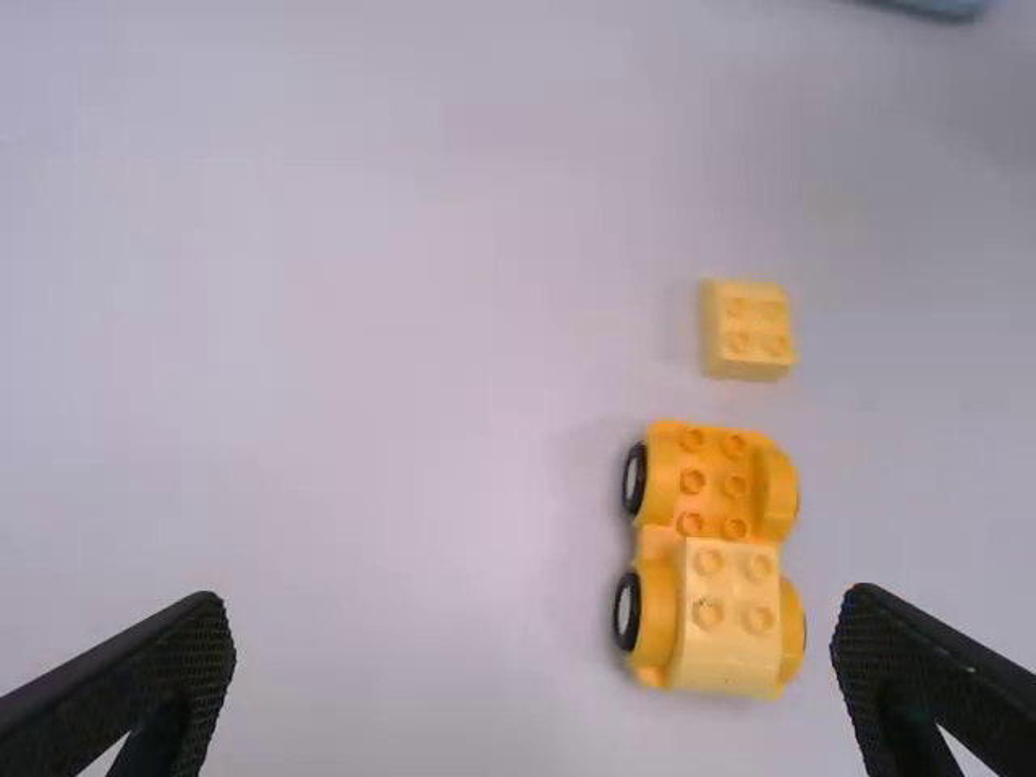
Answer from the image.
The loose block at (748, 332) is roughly 3.8 centimetres across.
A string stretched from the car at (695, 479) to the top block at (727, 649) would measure 5.9 centimetres.
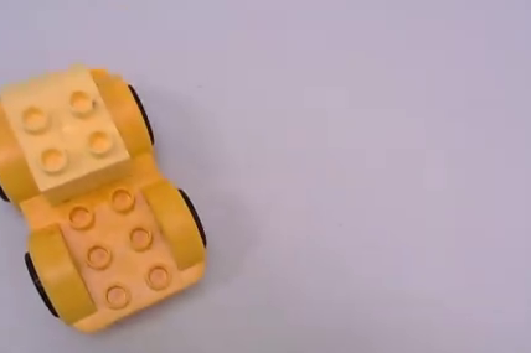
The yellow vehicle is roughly 5.2 centimetres across.
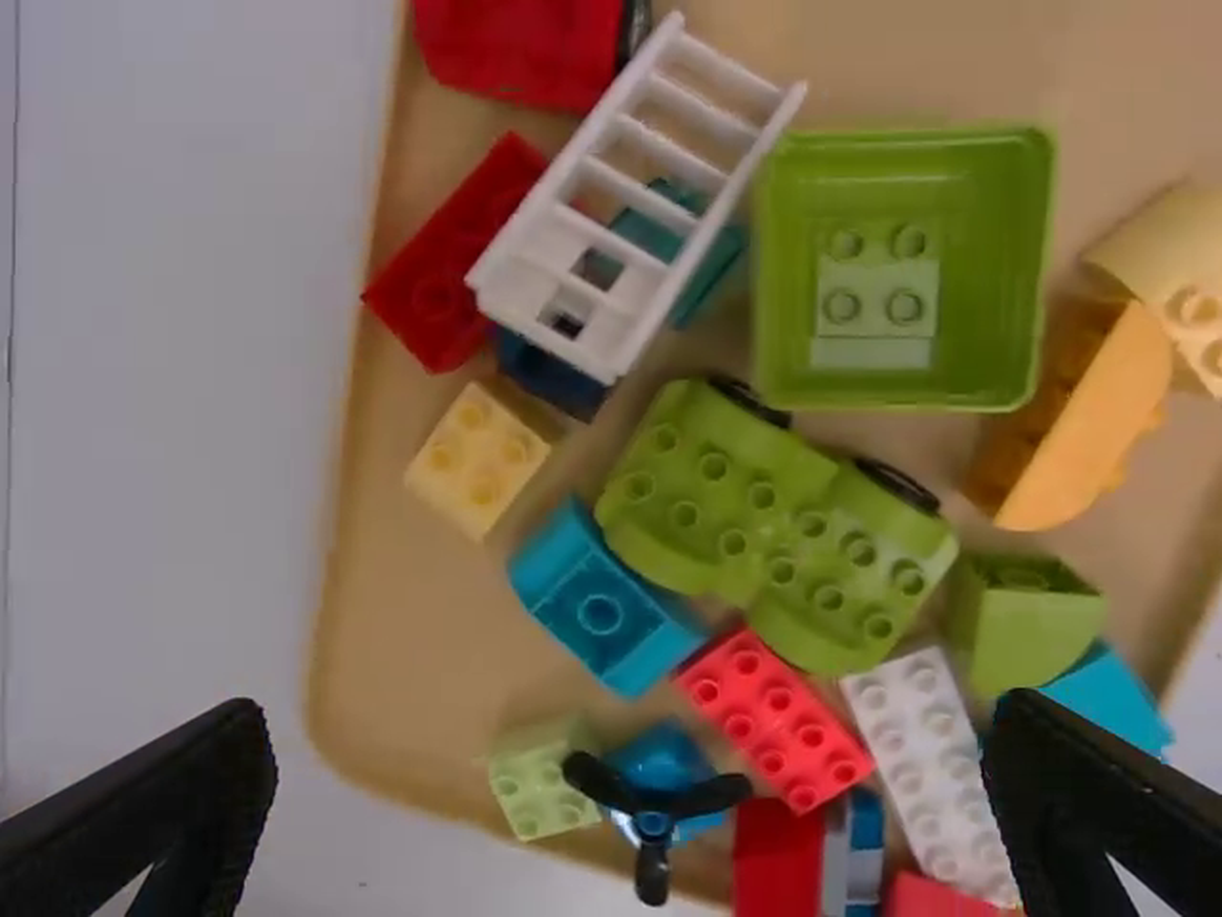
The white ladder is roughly 4.2 centimetres across.
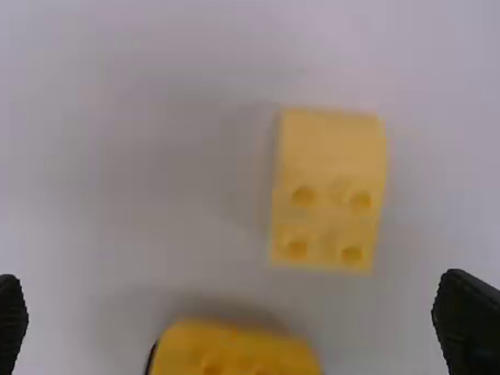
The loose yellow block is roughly 3.5 centimetres across.
